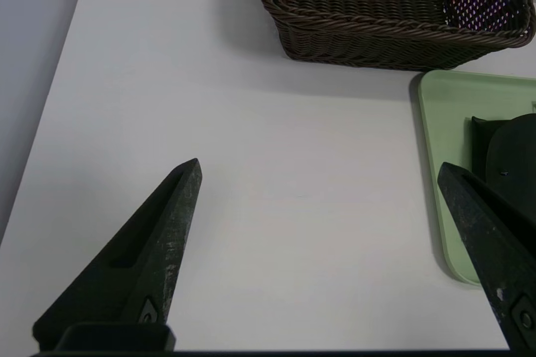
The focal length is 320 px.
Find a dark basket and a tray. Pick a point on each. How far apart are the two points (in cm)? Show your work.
Dark basket: pixel (412, 35), depth ~ 31.0 cm
Tray: pixel (460, 95), depth ~ 41.2 cm
Gap across the image ~ 10.6 cm
Depth gap = 41.2 - 31.0 = 10.2 cm
Total distance = sqrt(gap across the image**2 + depth gap**2) = sqrt(10.6**2 + 10.2**2) = 14.7 cm
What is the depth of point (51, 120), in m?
0.33
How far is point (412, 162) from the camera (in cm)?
37.2
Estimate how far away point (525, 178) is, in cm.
33.7
